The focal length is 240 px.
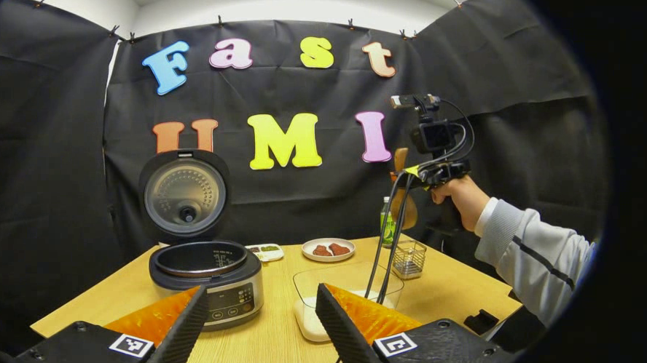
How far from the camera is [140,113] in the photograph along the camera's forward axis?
79.1 cm

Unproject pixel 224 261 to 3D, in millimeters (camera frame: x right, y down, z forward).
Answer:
(-232, 225, 498)

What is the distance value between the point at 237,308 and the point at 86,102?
3.707ft

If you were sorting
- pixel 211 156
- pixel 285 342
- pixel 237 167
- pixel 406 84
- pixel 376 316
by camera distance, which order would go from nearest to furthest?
pixel 376 316 → pixel 285 342 → pixel 211 156 → pixel 237 167 → pixel 406 84

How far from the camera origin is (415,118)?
1.23 m

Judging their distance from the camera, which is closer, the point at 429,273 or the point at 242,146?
the point at 429,273

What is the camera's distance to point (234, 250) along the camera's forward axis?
1.601ft

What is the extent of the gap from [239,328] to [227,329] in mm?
24

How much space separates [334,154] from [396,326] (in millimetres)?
1024

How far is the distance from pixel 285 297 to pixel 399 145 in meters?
1.01

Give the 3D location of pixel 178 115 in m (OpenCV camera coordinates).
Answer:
(-0.638, -0.355, 0.862)

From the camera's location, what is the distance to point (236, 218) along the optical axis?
95.0cm

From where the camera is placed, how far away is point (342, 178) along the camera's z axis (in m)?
1.11

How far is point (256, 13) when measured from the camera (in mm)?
974

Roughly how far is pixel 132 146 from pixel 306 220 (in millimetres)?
916

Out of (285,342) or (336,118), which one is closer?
(285,342)

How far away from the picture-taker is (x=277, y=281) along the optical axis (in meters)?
0.58

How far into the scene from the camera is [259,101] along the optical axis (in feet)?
3.21

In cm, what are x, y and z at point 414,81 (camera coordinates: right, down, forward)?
(58.3, -66.1, 120.0)

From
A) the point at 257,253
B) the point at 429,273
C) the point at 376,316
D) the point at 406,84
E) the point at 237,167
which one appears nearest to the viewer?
the point at 376,316

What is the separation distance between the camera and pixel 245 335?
327mm

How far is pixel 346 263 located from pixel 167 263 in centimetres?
54.3

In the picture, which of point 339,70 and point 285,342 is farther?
point 339,70
